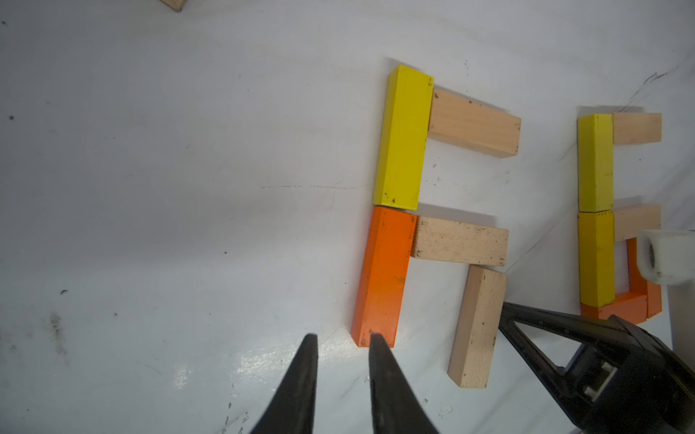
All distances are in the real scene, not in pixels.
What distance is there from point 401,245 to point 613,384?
0.151m

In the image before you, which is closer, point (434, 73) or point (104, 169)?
point (104, 169)

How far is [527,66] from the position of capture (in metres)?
0.218

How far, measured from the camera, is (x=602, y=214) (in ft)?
0.782

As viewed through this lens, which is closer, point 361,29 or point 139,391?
point 139,391

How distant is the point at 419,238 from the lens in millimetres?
172

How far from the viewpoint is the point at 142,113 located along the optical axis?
5.13 inches

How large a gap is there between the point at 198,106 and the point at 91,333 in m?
0.126

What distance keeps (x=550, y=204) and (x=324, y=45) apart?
243 mm

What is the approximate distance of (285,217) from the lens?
0.156 metres

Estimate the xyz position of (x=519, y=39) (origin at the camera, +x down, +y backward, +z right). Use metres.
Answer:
(-0.142, -0.215, 0.155)

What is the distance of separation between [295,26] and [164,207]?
0.129 m

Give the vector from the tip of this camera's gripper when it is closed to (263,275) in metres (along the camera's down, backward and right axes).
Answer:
(-0.013, -0.058, -0.051)

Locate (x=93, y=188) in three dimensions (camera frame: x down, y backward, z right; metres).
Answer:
(-0.011, -0.125, -0.129)

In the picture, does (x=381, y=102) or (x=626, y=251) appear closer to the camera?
(x=381, y=102)

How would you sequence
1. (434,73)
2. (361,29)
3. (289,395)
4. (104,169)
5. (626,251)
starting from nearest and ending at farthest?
1. (289,395)
2. (104,169)
3. (361,29)
4. (434,73)
5. (626,251)

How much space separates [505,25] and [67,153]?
12.38 inches

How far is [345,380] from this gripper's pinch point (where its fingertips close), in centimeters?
10.0

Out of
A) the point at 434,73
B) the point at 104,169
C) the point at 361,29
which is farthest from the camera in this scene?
the point at 434,73

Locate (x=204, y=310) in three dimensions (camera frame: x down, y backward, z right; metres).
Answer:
(0.055, -0.143, -0.082)

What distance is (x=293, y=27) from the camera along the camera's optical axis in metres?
0.153

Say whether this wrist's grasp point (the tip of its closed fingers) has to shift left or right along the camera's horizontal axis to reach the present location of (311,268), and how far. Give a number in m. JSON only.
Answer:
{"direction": "left", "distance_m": 0.022}

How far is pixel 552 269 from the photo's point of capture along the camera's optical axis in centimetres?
23.9

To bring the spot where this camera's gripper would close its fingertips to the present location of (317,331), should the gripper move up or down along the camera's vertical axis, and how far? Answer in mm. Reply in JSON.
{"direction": "down", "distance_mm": 26}

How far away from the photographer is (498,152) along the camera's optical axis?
197 mm

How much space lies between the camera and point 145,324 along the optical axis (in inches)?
5.29

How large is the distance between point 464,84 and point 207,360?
0.846 ft
